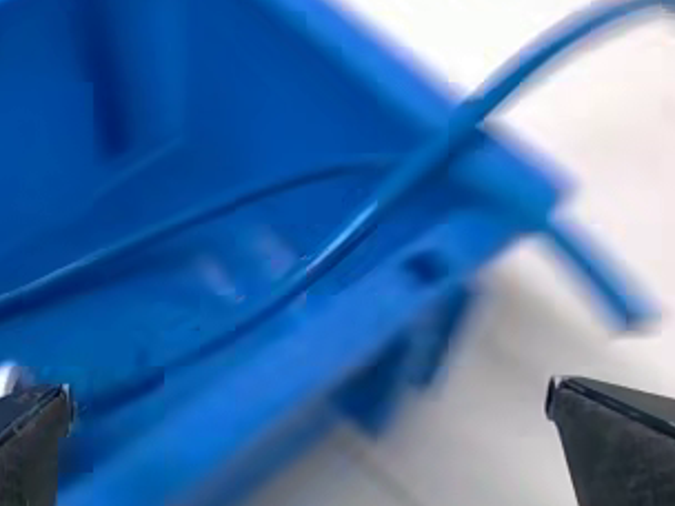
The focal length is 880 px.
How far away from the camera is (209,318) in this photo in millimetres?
226

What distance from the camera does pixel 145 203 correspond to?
0.794ft

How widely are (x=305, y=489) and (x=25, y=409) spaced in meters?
0.129

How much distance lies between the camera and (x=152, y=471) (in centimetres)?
12.9

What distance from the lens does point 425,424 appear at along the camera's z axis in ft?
0.705

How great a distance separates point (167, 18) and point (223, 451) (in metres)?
0.127

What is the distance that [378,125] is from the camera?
0.186 m

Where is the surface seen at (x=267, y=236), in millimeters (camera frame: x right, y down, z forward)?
(-19, -4, 236)

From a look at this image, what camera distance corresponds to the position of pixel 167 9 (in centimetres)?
21.9

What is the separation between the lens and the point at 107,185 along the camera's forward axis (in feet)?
0.792

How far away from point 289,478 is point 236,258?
0.202 ft

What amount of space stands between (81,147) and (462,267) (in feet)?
0.383

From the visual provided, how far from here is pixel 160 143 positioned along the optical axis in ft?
0.801

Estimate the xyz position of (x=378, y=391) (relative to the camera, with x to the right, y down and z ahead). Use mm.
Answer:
(9, 32, 203)

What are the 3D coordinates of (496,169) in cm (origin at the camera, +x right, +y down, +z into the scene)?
(2.8, -1.5, 16.7)

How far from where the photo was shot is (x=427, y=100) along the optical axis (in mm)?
178
